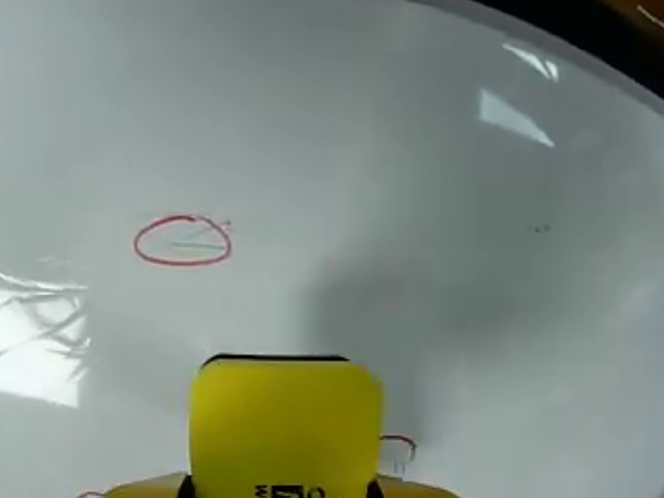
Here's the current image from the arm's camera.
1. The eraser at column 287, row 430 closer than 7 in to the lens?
Yes
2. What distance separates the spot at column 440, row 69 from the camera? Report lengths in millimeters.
About 216 mm
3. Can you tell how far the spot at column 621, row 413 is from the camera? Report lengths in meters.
About 0.248 m
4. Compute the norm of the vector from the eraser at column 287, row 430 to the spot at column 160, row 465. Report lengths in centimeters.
About 13.8 cm
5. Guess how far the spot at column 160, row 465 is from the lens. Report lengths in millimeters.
About 187 mm
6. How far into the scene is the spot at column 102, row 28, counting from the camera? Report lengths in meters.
About 0.181 m
